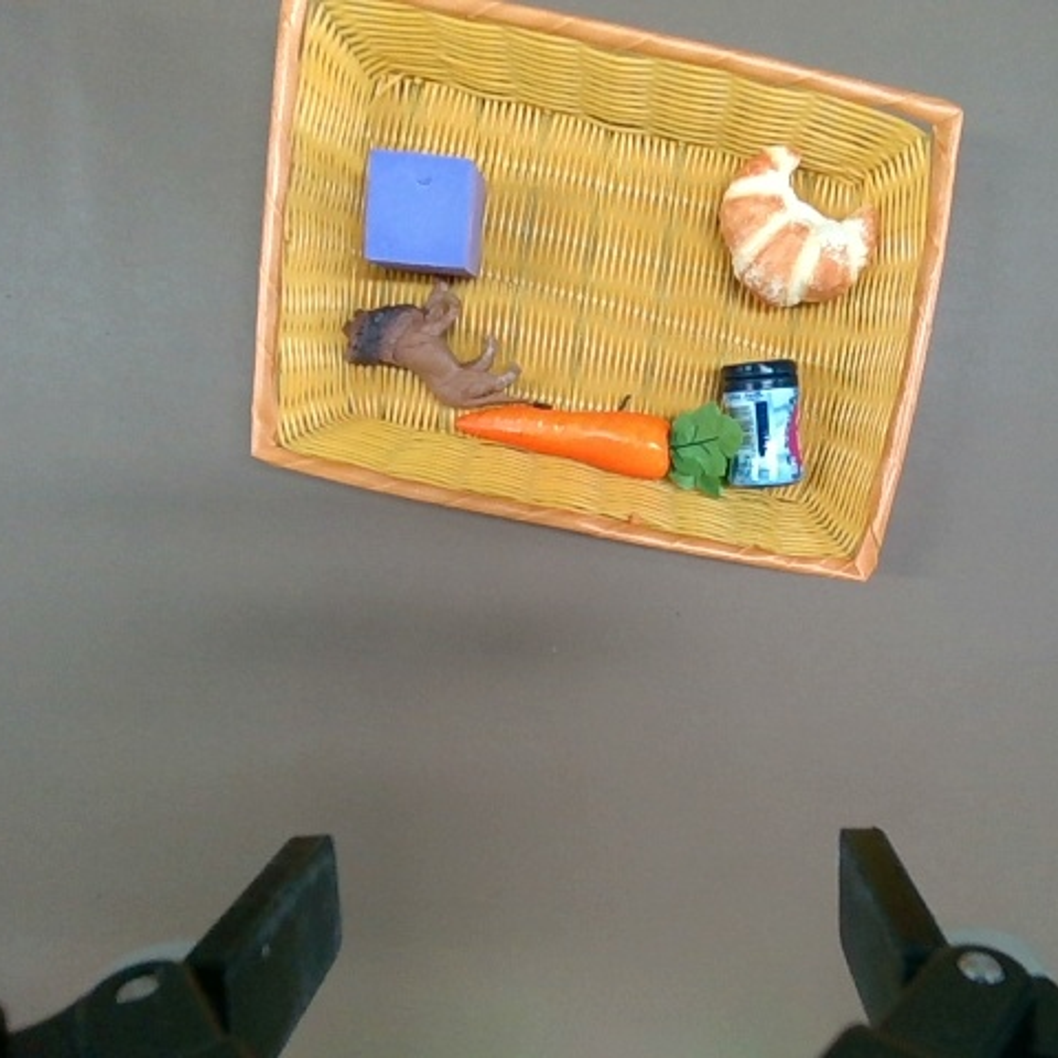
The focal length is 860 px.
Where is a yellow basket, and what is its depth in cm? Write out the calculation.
Position in the image: (607, 133)
Opposite edges: (265, 213), (927, 343)
Span in the image = √((927 - 265)² + (343 - 213)²) = 675 px
Actual span ≈ 39.6 cm
Depth = focal length · actual span / span in the image = 860 · 39.6 / 675 = 50.5 cm
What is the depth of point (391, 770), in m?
0.615
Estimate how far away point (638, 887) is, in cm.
63.5
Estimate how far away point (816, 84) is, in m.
0.485
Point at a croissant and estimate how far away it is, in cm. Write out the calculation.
Position in the image: (799, 254)
Opposite edges: (726, 189), (856, 281)
Span in the image = √((856 - 726)² + (281 - 189)²) = 159 px
Actual span ≈ 9.8 cm
Depth = focal length · actual span / span in the image = 860 · 9.8 / 159 = 53.0 cm
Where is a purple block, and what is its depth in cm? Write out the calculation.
Position in the image: (426, 199)
Opposite edges: (367, 208), (481, 217)
Span in the image = √((481 - 367)² + (217 - 208)²) = 114 px
Actual span ≈ 6.6 cm
Depth = focal length · actual span / span in the image = 860 · 6.6 / 114 = 49.8 cm
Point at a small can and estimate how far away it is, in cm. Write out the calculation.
Position in the image: (759, 391)
Opposite edges: (760, 363), (764, 486)
Span in the image = √((764 - 760)² + (486 - 363)²) = 123 px
Actual span ≈ 7.7 cm
Depth = focal length · actual span / span in the image = 860 · 7.7 / 123 = 53.8 cm
